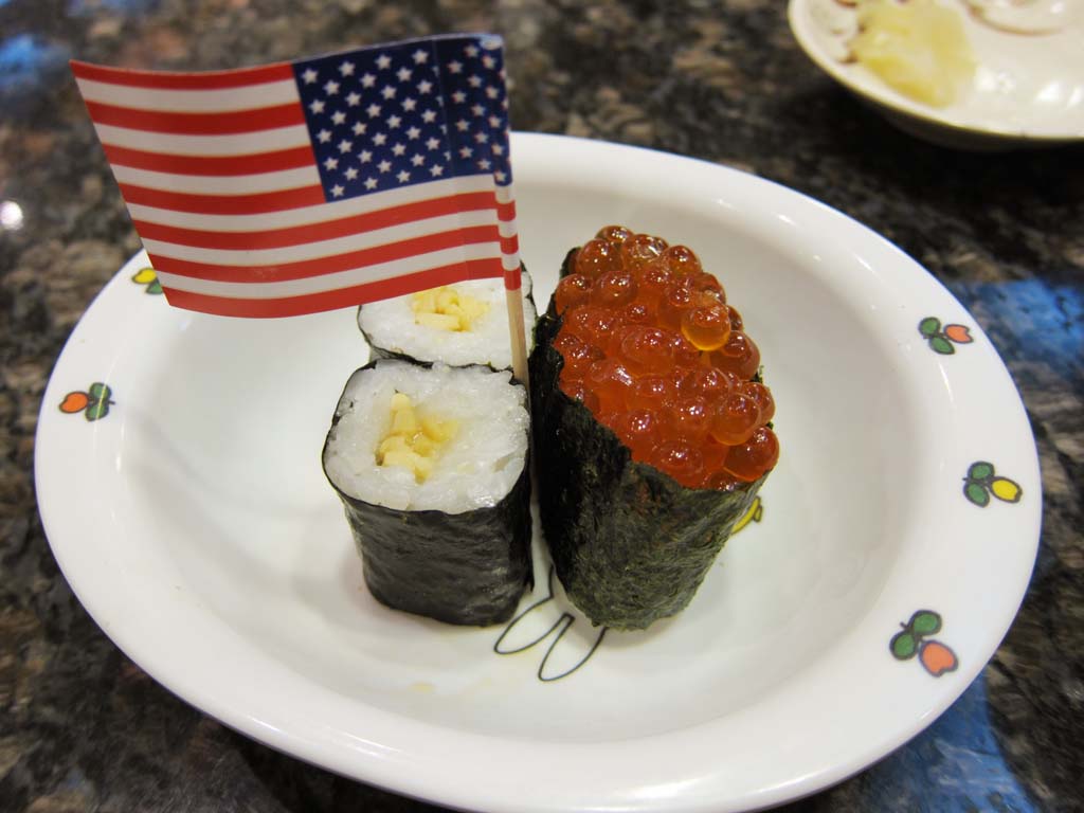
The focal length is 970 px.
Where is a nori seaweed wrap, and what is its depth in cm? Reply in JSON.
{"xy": [618, 504], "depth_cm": 10.8}
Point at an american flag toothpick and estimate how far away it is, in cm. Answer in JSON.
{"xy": [315, 175], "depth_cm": 9.3}
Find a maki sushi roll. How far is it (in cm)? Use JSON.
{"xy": [644, 425], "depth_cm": 10.1}
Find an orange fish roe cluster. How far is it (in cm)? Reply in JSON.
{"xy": [665, 360], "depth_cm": 10.5}
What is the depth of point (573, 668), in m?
0.117
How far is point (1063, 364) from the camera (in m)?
0.147
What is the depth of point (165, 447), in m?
0.118
